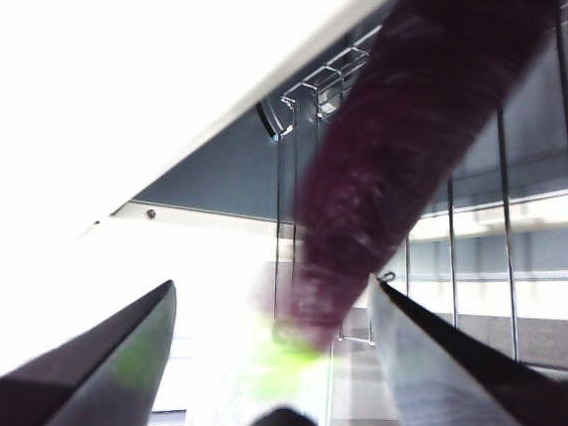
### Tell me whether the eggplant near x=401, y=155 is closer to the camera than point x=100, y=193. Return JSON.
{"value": true}

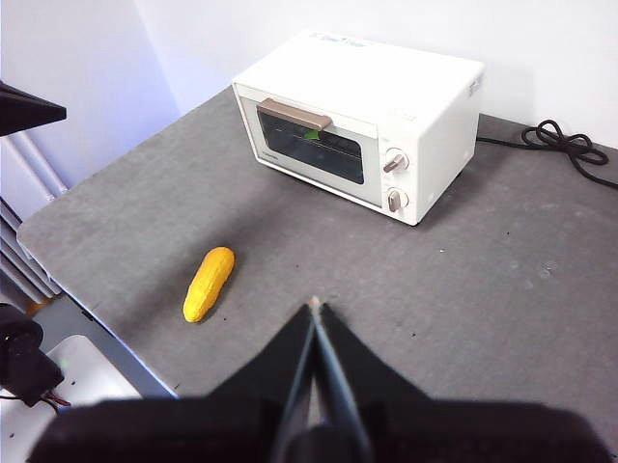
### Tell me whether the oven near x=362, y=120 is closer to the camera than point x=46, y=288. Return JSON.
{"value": true}

